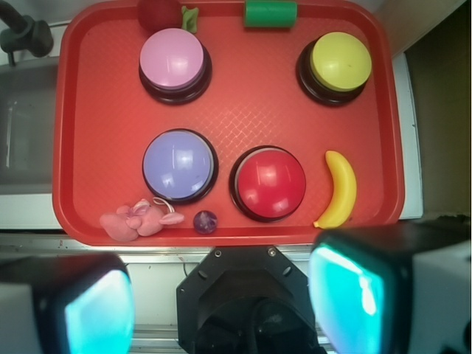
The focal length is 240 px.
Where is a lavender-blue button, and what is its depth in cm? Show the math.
Position in the image: (179, 165)
Opposite edges: (142, 166), (216, 166)
Size in pixels = 216 - 142 = 74 px
Physical size ≈ 8.0 cm
Depth = focal length * physical size / size in pixels = 240 * 8.0 / 74 = 25.9 cm
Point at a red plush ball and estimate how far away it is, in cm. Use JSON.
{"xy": [160, 12], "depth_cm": 26.3}
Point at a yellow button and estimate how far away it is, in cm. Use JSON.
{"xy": [341, 63], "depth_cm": 26.1}
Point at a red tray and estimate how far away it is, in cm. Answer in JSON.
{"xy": [251, 110], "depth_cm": 29.4}
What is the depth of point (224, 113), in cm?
29.3
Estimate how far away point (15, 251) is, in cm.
27.9
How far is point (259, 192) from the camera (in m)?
0.253
